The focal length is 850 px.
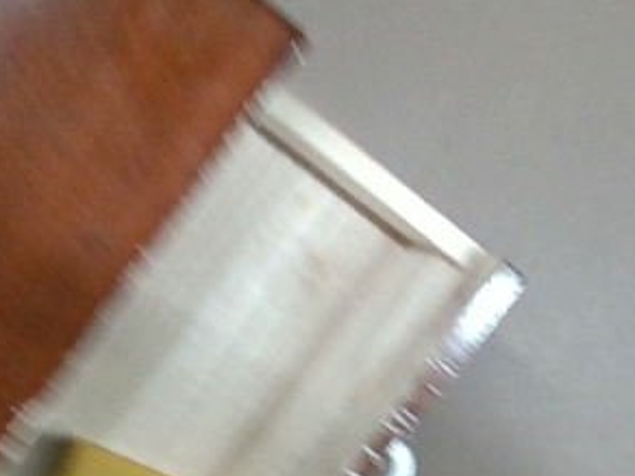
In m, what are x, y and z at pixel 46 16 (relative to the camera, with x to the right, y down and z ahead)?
(-0.077, -0.063, 0.250)

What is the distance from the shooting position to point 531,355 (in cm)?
51.4

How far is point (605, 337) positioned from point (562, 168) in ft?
0.36

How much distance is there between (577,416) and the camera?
1.721 ft

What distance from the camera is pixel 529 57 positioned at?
496 mm

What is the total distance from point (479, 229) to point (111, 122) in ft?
0.96

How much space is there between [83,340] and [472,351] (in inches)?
11.86

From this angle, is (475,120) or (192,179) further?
(475,120)

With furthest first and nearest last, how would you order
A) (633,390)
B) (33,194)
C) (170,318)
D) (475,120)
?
(633,390) > (475,120) > (170,318) > (33,194)

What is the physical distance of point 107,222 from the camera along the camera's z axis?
258 mm

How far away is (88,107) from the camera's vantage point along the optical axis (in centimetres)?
25.4

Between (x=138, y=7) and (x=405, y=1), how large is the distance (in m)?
0.26

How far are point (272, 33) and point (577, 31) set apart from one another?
29.2 cm

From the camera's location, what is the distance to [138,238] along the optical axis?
0.26 meters

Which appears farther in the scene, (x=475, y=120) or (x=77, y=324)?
(x=475, y=120)

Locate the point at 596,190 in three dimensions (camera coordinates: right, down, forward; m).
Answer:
(0.166, -0.027, 0.511)

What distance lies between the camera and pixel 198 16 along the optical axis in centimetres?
25.7

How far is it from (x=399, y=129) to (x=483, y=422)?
186mm

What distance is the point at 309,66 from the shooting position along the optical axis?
47.5cm

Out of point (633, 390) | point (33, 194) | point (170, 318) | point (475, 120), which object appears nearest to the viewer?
point (33, 194)

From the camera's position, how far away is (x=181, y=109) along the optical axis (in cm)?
25.9

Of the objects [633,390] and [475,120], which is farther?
[633,390]

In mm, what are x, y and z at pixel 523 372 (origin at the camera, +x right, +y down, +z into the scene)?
(127, 83, 515)
